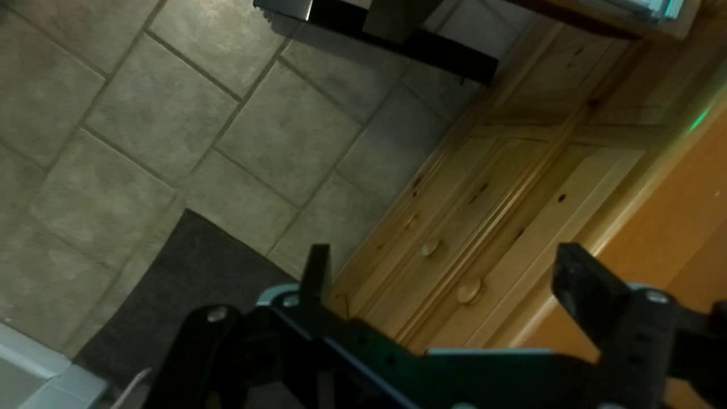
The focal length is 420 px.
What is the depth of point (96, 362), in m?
1.202
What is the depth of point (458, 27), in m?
1.170
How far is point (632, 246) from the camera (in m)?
0.392
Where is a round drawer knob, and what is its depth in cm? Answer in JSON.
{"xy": [430, 246], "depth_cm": 78.3}
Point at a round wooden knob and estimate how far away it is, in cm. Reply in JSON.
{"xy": [470, 284], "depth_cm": 58.3}
